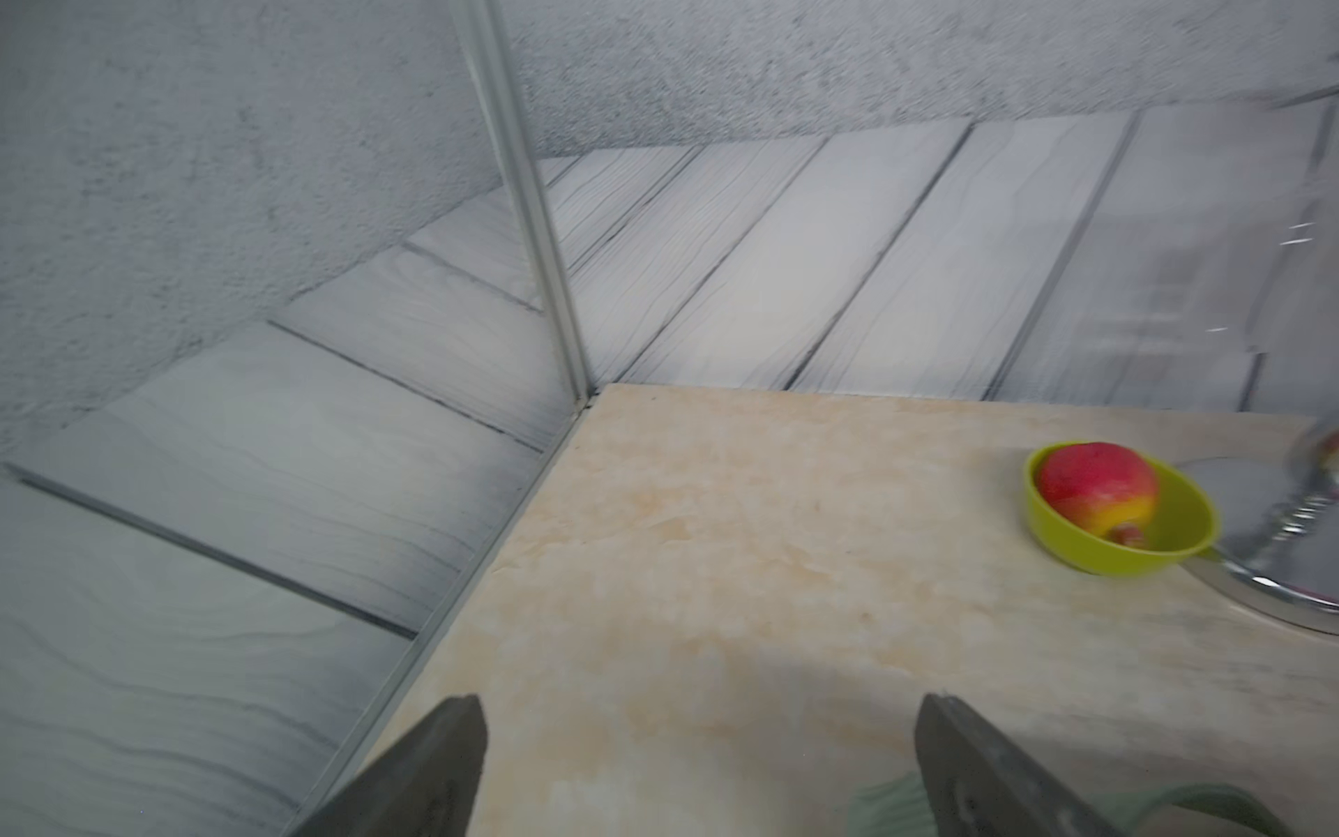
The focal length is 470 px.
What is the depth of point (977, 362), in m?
0.490
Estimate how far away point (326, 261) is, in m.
0.323
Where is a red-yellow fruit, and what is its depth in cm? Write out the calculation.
Pixel: (1095, 480)
Edge pixels: (1083, 529), (1111, 443)
Size in the image = √((1111 − 1083)² + (529 − 443)²) = 90 px
Actual size ≈ 6.3 cm
Depth = focal length × actual size / size in the image = 470 × 6.3 / 90 = 32.9 cm
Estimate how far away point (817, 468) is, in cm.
44.9
